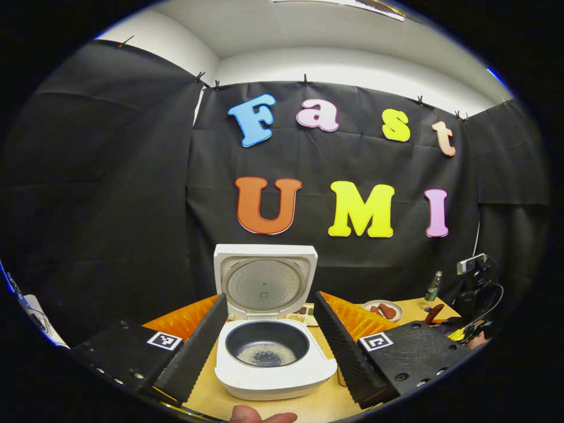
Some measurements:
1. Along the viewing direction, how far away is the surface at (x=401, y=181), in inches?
31.3 inches
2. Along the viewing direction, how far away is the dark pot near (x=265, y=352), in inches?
14.4 inches
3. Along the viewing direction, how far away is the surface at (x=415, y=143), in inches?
30.1 inches
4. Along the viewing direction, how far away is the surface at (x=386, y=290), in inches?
31.3 inches
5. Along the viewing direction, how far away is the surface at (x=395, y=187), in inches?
31.7 inches
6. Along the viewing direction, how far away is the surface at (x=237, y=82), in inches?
33.9 inches
